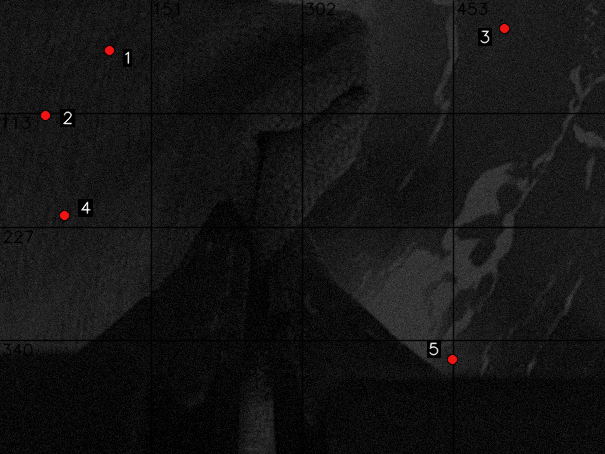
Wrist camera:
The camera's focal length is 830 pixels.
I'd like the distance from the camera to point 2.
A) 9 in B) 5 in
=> B) 5 in
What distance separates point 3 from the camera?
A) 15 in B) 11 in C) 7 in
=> C) 7 in
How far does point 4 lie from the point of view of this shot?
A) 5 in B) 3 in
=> A) 5 in
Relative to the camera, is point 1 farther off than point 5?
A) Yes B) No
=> B) No
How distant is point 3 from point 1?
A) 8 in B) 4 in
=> B) 4 in
